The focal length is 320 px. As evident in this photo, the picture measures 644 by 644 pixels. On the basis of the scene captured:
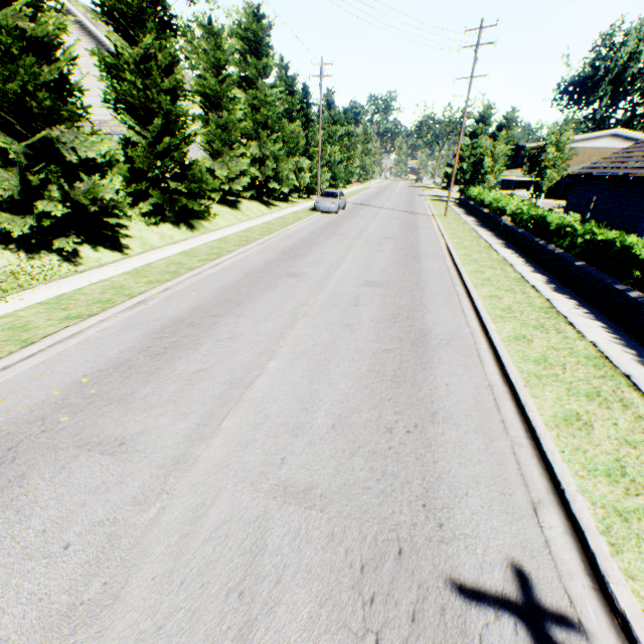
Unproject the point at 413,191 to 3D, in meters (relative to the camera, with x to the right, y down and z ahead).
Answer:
(15.48, -22.16, 54.75)

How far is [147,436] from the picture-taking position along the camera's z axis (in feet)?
14.5

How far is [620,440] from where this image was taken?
14.8 feet

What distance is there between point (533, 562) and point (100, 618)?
3924 mm

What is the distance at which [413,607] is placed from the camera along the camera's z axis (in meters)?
2.79

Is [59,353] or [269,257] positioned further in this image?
[269,257]

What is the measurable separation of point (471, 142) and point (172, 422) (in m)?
67.7

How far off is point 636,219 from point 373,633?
55.0ft

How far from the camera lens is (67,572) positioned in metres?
2.93

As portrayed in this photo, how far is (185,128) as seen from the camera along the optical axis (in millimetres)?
13930

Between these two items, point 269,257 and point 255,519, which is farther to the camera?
point 269,257

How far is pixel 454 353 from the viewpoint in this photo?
264 inches

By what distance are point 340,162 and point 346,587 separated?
52722mm

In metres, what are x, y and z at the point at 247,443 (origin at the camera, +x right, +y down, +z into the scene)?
(-1.01, 1.64, 4.36)

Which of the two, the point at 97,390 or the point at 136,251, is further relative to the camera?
the point at 136,251

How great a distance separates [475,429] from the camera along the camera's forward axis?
4758mm

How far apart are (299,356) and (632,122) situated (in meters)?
93.4

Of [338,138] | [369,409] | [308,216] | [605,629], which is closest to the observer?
[605,629]

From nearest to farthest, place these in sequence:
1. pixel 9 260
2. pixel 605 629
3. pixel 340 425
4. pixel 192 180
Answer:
pixel 605 629 < pixel 340 425 < pixel 9 260 < pixel 192 180

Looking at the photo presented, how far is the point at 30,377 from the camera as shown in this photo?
18.1 feet

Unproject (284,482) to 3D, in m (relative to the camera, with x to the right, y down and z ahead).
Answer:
(-0.45, 1.91, 3.84)

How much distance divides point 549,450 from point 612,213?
15151mm

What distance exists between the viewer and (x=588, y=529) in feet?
11.0
